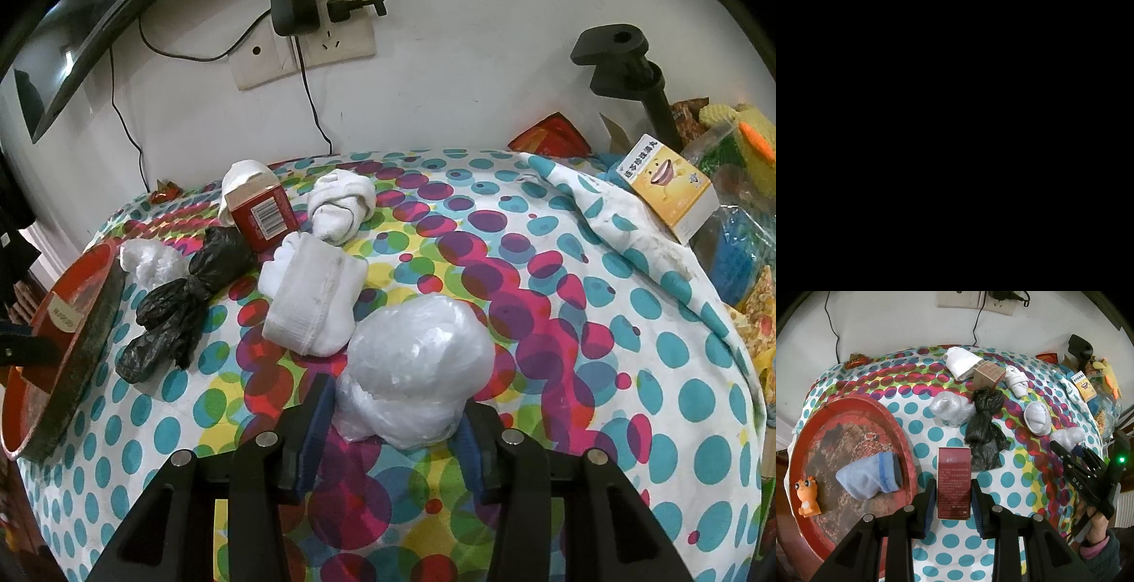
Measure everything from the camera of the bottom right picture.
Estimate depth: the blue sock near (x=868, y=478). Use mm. 141
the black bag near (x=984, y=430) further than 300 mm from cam nope
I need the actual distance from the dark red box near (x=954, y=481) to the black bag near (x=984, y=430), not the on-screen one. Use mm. 97
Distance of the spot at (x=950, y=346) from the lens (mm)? 276
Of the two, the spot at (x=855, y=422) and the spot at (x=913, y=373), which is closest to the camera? spot at (x=855, y=422)
